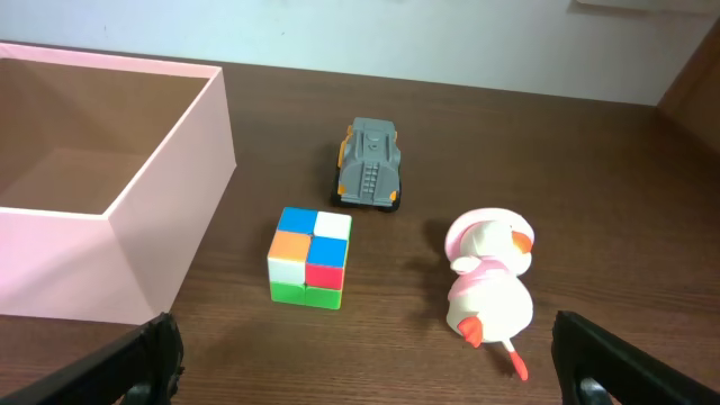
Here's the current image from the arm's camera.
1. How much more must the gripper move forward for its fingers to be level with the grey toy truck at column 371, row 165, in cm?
20.8 cm
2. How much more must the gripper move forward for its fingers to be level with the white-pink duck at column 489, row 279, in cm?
12.6 cm
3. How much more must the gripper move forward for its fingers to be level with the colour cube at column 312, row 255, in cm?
12.9 cm
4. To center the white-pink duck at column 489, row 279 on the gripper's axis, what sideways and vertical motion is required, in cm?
right by 8.7 cm, then down by 7.5 cm
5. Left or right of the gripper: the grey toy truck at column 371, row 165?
right
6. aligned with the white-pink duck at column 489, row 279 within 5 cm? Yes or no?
no
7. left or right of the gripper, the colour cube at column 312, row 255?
left
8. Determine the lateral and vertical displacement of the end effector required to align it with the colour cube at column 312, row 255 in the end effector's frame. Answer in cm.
left by 3.0 cm, then down by 5.9 cm
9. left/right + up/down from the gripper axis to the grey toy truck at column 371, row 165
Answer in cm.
right by 1.1 cm, then down by 2.5 cm
